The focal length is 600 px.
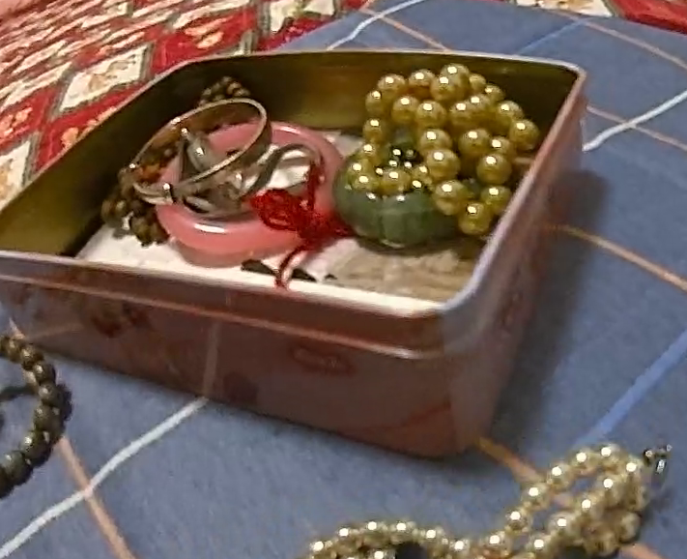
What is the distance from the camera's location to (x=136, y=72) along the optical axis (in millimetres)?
455

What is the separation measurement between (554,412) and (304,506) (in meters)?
0.069

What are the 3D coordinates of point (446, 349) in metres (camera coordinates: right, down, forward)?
(0.021, 0.014, 0.118)

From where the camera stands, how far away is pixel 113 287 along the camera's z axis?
0.522ft

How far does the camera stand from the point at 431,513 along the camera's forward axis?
13.0cm

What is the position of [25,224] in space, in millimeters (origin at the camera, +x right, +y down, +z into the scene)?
(-135, -30, 225)

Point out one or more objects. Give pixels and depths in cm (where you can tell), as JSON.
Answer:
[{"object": "open pink tin", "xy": [273, 356], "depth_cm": 14.3}, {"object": "pearl necklace", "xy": [504, 558]}]

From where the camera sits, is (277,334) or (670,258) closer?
(277,334)

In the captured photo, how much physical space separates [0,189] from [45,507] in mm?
323

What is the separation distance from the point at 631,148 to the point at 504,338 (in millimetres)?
148

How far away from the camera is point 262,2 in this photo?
0.516 m

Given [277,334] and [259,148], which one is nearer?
[277,334]

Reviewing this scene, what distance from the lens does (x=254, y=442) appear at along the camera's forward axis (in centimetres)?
15.8

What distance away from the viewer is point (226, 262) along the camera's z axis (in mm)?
220

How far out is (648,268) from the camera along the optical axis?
0.180 m

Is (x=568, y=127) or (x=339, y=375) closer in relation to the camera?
(x=339, y=375)

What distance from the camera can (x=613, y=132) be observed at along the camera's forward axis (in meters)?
0.251

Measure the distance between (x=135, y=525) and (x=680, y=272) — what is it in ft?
0.612
